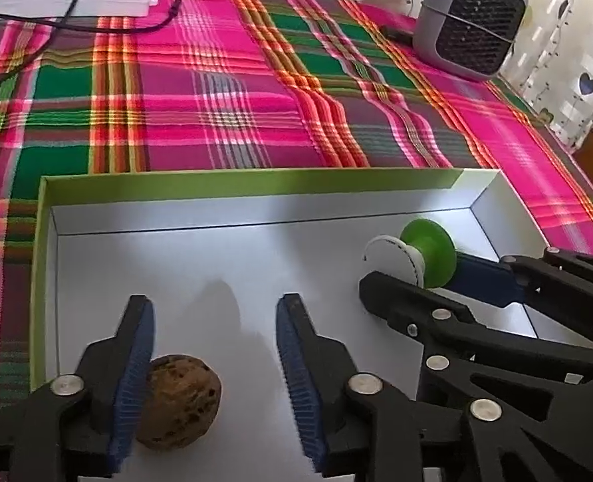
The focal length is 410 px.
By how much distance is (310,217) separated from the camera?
19.4cm

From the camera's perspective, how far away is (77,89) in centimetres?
20.1

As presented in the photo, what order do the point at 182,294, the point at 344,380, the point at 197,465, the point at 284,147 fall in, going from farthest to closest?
the point at 284,147 > the point at 182,294 > the point at 197,465 > the point at 344,380

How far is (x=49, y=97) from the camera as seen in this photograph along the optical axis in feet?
0.62

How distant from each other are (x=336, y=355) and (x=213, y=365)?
0.212 feet

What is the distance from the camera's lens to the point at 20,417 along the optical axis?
2.53 inches

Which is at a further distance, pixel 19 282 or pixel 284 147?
pixel 284 147

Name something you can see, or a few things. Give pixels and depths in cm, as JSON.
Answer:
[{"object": "brown speckled ball", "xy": [179, 402], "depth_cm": 10.6}, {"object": "shallow green-rimmed box", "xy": [248, 183], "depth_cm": 16.1}, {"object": "plaid-covered worktop", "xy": [147, 96], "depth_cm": 21.5}]

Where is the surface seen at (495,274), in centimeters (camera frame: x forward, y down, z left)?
(16.3, 1.6, -8.7)

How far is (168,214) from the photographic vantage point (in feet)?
0.52

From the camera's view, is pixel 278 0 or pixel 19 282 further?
pixel 278 0

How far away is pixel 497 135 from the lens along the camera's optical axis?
13.42 inches

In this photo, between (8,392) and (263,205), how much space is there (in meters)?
0.13

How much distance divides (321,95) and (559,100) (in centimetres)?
80.4

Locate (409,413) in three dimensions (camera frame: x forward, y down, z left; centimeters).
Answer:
(7.5, 3.4, -2.4)

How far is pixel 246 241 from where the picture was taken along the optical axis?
0.18 m

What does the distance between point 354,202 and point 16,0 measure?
286mm

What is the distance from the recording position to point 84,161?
17.4 centimetres
